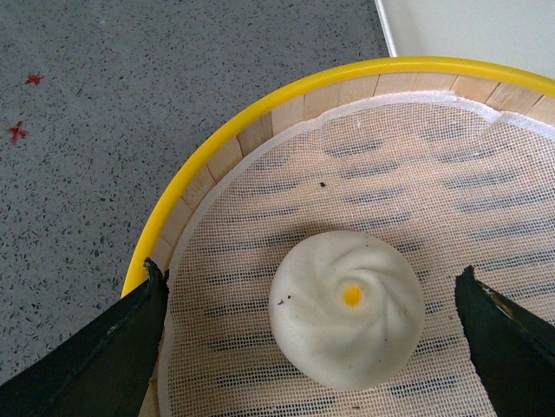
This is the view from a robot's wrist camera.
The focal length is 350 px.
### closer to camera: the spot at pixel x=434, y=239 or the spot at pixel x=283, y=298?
the spot at pixel x=283, y=298

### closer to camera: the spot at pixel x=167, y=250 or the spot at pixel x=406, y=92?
the spot at pixel x=167, y=250

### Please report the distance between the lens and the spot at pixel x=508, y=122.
approx. 15.8 centimeters

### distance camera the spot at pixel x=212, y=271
approx. 14.9 centimeters

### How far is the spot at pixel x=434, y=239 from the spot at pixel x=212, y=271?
approx. 10.0 centimeters

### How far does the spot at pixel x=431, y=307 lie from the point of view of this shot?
approx. 14.5 centimeters

